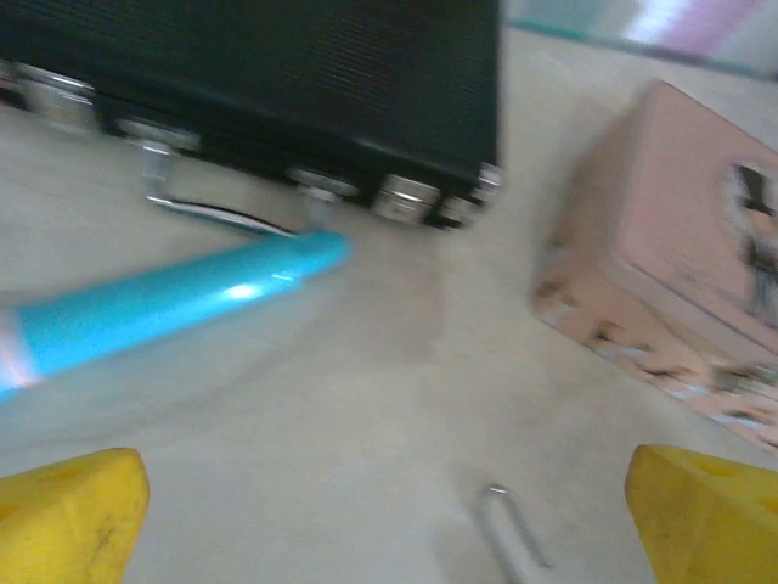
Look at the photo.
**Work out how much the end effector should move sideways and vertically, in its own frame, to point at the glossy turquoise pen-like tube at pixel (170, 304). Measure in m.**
0.103 to the left / 0.033 down

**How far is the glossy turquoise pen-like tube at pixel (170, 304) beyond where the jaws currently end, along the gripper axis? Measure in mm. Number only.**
137

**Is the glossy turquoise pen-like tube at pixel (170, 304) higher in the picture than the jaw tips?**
yes

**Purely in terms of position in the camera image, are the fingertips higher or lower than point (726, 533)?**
higher

